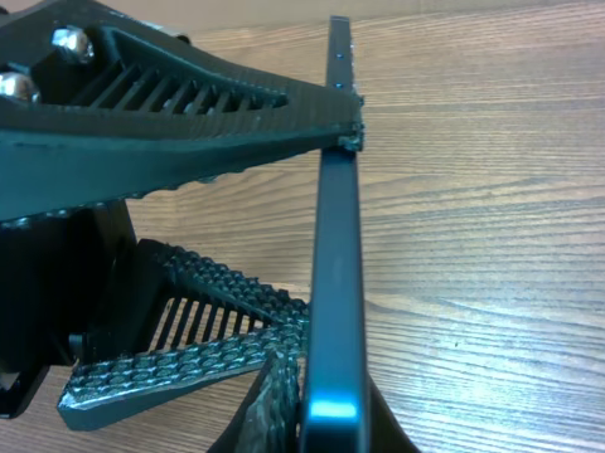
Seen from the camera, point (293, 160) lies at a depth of 0.42 metres.
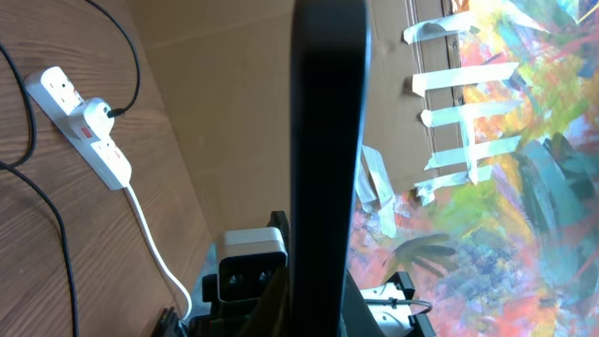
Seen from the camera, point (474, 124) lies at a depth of 0.98 metres.
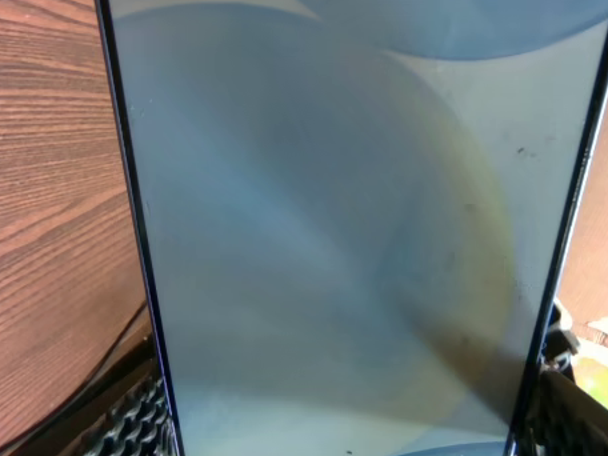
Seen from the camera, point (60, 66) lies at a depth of 0.26 metres.
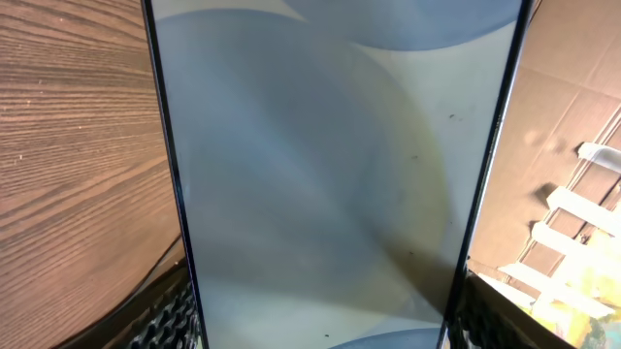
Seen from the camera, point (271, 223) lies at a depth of 0.08 metres.
